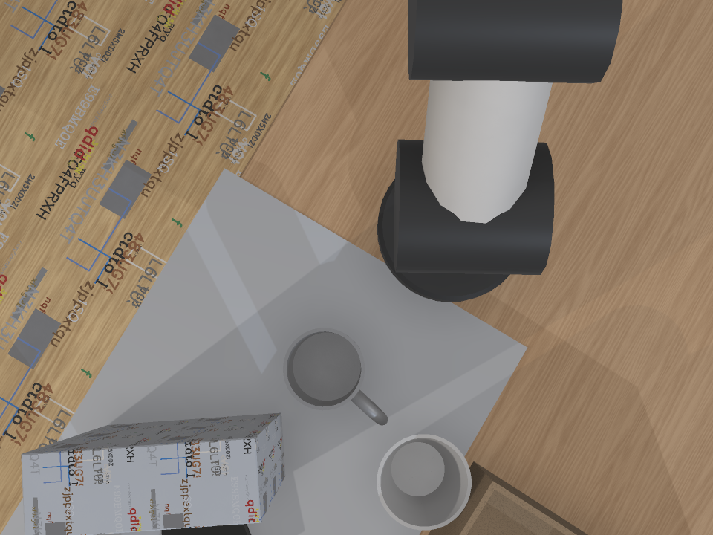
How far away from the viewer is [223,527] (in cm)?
83.7

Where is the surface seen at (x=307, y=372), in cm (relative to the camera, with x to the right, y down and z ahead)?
(-4.4, 9.4, 85.2)

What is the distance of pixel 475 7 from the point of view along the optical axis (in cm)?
50.3

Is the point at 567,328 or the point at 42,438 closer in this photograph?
the point at 567,328

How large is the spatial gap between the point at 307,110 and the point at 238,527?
0.380 metres

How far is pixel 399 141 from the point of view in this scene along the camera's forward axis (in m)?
0.696

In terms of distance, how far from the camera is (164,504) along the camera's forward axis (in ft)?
2.065

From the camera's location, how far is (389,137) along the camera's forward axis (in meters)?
0.874

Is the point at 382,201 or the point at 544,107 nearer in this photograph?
the point at 544,107

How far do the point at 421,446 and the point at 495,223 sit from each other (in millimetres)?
263

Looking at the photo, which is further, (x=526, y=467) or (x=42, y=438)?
(x=42, y=438)

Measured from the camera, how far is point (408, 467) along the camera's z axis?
84.6 cm

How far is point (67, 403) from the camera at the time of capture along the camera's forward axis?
165.2 centimetres

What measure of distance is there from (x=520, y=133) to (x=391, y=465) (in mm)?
364

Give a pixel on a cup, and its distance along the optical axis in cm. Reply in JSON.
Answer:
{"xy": [424, 482], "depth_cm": 84.4}

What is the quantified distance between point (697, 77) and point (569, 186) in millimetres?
158

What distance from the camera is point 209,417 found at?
85.3 centimetres

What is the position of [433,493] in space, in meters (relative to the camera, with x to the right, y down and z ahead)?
(0.068, 0.199, 0.840)
